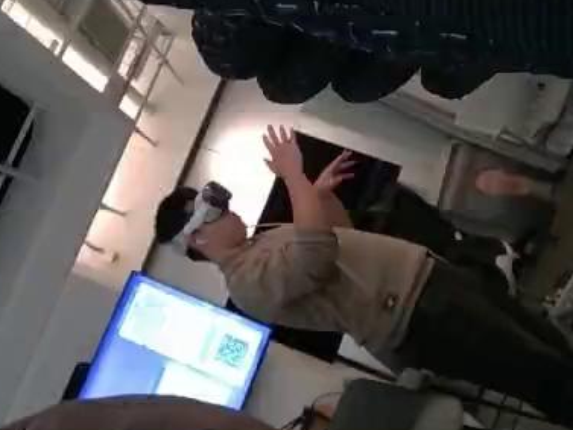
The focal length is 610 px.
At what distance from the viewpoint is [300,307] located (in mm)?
1428

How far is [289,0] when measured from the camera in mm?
76

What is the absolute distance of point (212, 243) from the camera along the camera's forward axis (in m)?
1.514

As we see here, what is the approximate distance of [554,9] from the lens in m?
0.062

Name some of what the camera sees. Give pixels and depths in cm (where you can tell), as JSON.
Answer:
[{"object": "monitor", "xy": [174, 345]}, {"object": "person", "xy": [354, 283], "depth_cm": 137.2}]

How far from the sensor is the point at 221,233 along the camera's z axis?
151.7cm

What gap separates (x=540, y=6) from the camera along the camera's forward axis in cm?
6.3

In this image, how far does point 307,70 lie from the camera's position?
0.408 feet

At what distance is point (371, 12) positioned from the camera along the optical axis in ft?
0.236
